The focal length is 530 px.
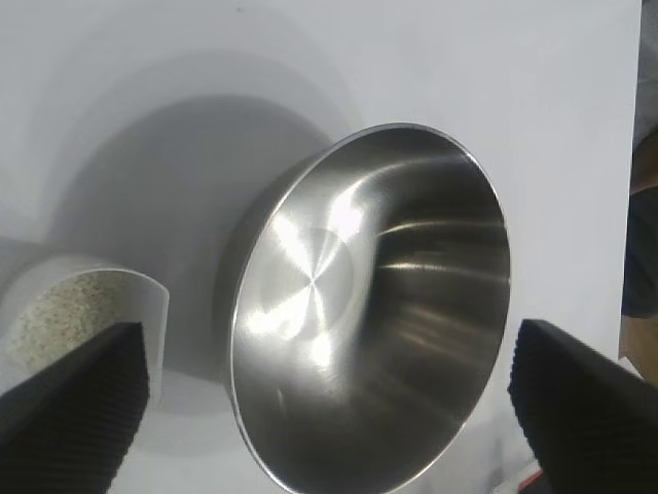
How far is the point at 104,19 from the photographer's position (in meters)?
0.287

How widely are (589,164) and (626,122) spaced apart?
0.097m

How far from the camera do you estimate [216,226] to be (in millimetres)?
337

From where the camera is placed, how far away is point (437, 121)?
43.7cm

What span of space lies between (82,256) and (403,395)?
0.215m

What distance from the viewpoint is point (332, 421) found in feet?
1.119

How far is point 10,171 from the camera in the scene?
0.266 metres

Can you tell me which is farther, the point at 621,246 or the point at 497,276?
the point at 621,246

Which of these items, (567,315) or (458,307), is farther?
(567,315)

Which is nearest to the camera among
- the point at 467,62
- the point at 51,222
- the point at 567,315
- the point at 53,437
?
the point at 53,437

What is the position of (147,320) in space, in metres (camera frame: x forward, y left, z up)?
(0.284, 0.100, -0.046)

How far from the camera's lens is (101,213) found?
0.293 meters

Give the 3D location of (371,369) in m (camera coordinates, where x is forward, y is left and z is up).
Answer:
(0.376, -0.026, -0.096)

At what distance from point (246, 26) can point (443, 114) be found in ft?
0.594

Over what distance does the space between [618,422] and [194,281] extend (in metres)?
0.281

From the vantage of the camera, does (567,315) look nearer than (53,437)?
No

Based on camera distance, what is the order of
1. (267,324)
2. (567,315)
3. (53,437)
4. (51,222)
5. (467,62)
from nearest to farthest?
(53,437), (51,222), (267,324), (467,62), (567,315)

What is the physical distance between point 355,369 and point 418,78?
0.757 feet

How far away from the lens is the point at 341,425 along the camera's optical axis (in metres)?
0.338

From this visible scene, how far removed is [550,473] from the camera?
10.8cm

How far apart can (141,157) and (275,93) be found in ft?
0.326

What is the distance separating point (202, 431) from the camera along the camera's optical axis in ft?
1.146

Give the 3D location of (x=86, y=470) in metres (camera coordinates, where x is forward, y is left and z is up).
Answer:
(0.097, 0.045, -0.043)
